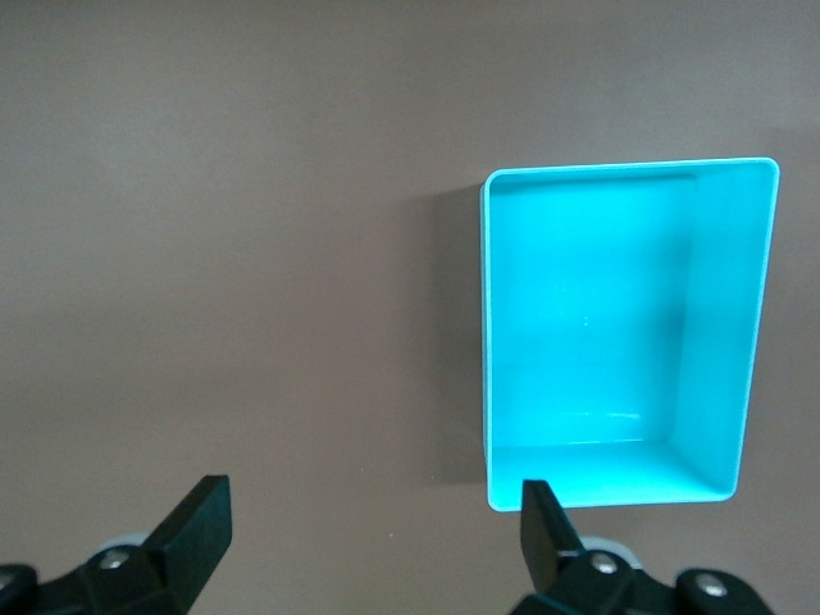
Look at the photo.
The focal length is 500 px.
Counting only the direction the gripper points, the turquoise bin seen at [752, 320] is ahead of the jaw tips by 26.9 cm.
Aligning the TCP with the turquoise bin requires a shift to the right.
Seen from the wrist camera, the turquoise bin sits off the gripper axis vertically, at 1.8 cm up.
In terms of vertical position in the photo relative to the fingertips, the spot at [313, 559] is further down.
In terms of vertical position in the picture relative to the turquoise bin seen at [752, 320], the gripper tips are further down.
